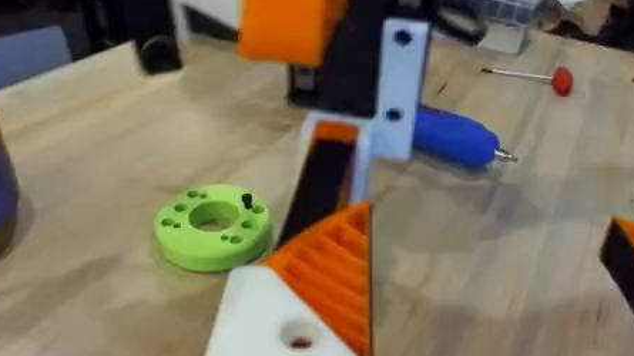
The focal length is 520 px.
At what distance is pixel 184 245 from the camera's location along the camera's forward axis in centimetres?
38.8

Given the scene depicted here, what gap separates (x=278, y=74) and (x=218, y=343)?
59.1 centimetres

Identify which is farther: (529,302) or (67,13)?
(67,13)

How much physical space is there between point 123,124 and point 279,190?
20.1 centimetres

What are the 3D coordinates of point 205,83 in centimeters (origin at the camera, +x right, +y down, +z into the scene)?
(-13.5, -11.6, 66.2)

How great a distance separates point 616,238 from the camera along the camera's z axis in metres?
0.171

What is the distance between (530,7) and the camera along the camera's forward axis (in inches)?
29.41

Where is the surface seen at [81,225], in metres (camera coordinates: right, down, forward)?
(-0.187, 0.039, 0.433)

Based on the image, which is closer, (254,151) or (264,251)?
(264,251)

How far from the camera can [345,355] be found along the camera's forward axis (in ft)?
0.410

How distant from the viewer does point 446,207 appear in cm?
46.8

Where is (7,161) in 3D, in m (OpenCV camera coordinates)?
(-0.220, -0.011, 0.395)

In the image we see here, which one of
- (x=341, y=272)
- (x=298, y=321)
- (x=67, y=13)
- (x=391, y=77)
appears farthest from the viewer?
(x=67, y=13)

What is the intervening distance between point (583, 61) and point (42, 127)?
744 millimetres

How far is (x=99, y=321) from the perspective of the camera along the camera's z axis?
35.3cm

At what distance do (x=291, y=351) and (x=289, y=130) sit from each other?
458mm

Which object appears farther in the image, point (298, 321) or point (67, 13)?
point (67, 13)

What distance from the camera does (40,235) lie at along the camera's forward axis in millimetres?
422

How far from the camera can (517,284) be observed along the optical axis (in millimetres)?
389

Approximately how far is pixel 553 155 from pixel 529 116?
0.305 ft

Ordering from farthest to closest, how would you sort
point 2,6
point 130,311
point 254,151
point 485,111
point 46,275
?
1. point 2,6
2. point 485,111
3. point 254,151
4. point 46,275
5. point 130,311

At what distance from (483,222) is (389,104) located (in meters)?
0.259

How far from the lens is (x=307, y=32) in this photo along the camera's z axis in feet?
0.441
